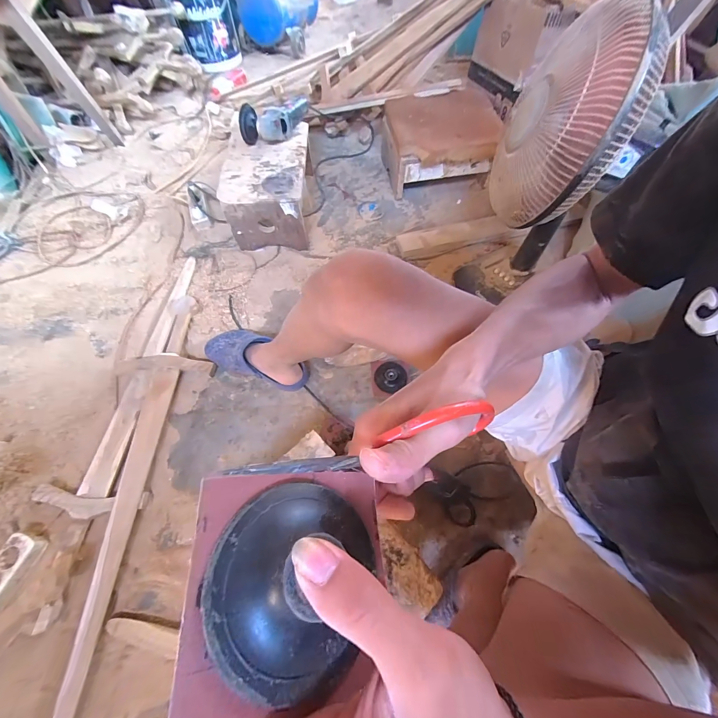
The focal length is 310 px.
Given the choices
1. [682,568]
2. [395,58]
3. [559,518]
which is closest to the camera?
[682,568]

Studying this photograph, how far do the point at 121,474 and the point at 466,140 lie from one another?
1.286 metres

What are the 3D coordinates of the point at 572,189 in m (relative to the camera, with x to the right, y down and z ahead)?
(0.354, -0.281, 0.517)

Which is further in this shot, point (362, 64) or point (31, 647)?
point (362, 64)

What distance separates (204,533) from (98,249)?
1.258 metres

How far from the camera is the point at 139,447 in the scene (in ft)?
2.375

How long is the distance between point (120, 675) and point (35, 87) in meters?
2.220

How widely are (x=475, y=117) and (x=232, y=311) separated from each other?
0.985 meters

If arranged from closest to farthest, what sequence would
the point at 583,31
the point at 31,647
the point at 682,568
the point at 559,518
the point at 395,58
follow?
1. the point at 682,568
2. the point at 559,518
3. the point at 583,31
4. the point at 31,647
5. the point at 395,58

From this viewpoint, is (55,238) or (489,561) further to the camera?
(55,238)

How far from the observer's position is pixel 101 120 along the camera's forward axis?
1.174 m

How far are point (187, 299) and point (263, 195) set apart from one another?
0.351 meters

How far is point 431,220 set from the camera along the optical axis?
1062mm

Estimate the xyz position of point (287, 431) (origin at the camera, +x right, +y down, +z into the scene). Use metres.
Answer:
(-0.174, 0.178, 0.762)

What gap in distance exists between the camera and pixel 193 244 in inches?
39.72

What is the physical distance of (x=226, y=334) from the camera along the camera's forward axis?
2.700 ft

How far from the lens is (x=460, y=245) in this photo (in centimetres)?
100.4

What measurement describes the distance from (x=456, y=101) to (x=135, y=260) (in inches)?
46.81

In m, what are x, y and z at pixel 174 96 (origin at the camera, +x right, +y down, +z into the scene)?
(-0.850, -1.209, 1.436)

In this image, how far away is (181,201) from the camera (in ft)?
3.432

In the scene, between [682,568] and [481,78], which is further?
[481,78]

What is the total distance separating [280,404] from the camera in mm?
789

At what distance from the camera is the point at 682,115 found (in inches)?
28.55
